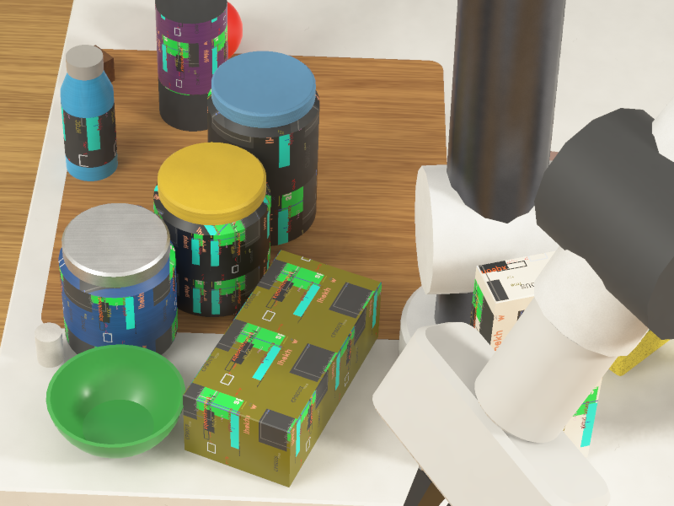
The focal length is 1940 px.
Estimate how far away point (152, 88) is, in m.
1.713
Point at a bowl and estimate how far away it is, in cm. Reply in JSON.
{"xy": [115, 400], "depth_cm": 143.8}
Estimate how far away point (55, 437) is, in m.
1.416
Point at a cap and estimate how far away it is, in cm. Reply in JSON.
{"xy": [49, 345], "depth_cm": 144.9}
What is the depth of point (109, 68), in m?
1.705
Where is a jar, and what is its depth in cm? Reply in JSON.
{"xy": [215, 225], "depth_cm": 144.2}
